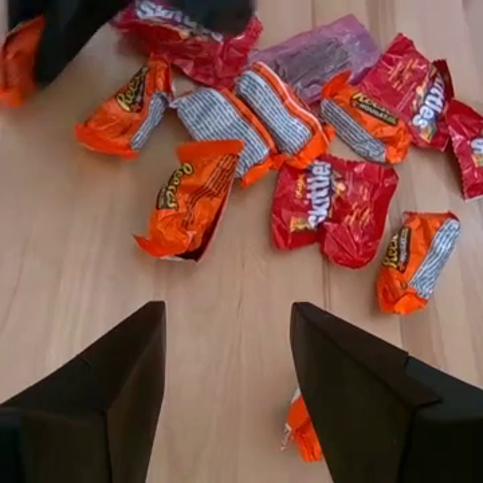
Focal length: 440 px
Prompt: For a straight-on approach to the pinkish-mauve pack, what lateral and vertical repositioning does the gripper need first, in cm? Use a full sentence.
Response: Lining up the fingers on the pinkish-mauve pack means moving them 8.8 centimeters to the right and 8.3 centimeters up.

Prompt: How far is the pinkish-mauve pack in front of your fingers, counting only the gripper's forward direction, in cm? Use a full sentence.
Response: Depth-wise, along the approach, the pinkish-mauve pack lies in front of the fingers by 24.3 centimeters.

